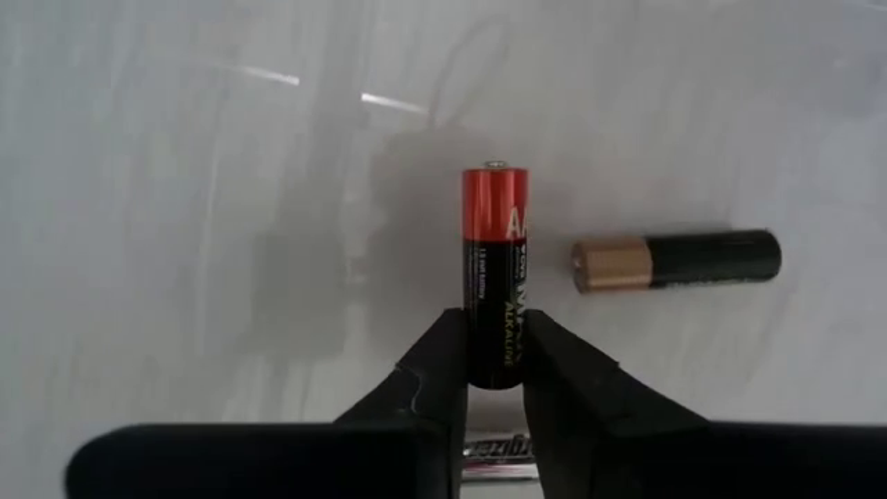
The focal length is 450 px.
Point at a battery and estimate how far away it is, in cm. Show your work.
Position in the image: (494, 185)
Edges: (463, 275), (525, 275)
Size in pixels = 525 - 463 = 62 px
Real size: about 1.3 cm
Distance from the camera = focal length * real size / size in pixels = 450 * 1.3 / 62 = 9.4 cm
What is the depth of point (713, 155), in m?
0.116
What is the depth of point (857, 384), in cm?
12.5
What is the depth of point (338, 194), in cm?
11.6
